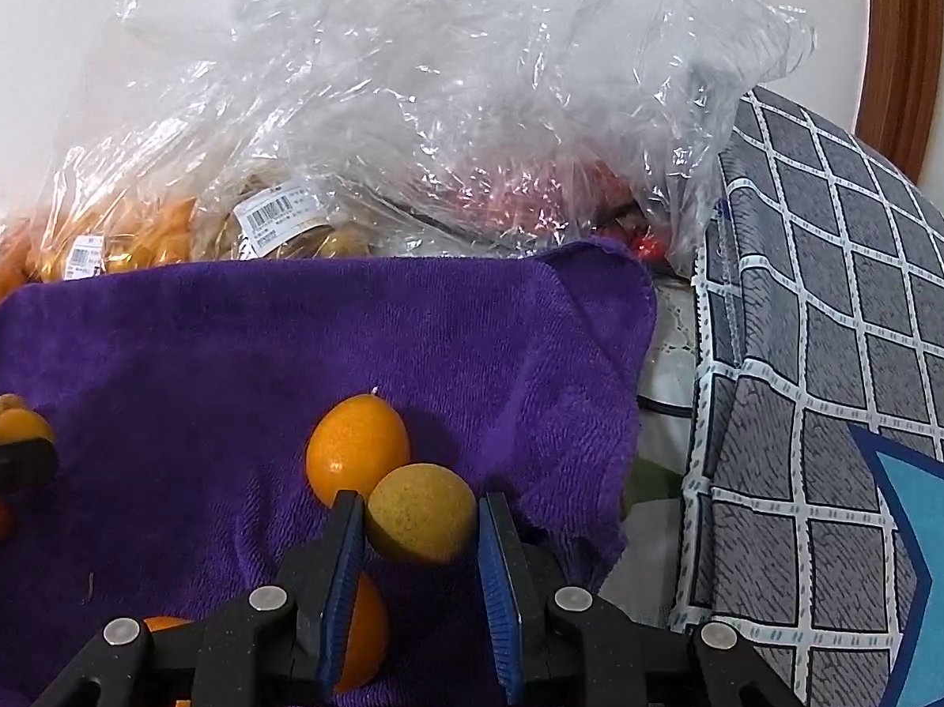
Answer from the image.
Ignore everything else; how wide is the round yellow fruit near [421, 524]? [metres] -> 0.026 m
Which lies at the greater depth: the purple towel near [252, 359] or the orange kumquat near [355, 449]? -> the purple towel
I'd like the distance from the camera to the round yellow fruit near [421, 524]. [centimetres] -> 10.9 cm
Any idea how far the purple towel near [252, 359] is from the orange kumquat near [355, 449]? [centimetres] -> 9.1 cm
